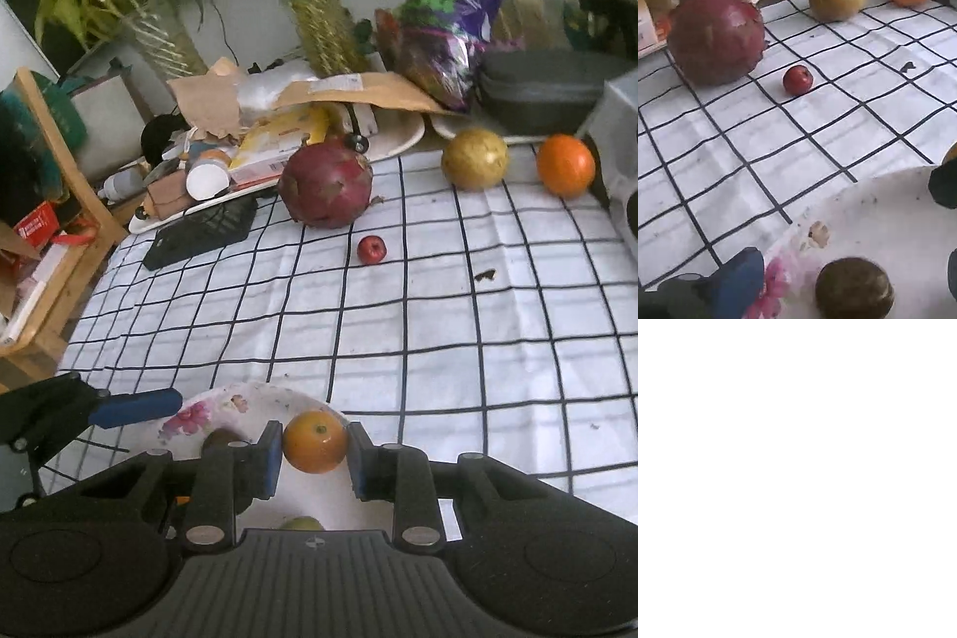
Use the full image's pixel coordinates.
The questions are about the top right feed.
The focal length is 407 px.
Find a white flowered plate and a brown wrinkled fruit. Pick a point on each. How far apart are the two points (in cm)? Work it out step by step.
White flowered plate: at (915, 225), depth: about 20.4 cm
Brown wrinkled fruit: at (854, 292), depth: about 16.6 cm
Offset across the image: about 3.8 cm
Depth offset = 20.4 - 16.6 = 3.8 cm
Straight-line distance = sqrt(offset across the image^2 + depth offset^2) = sqrt(3.8^2 + 3.8^2) = 5.4 cm
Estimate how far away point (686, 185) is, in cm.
24.0
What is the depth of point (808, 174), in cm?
24.7
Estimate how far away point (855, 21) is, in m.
0.37
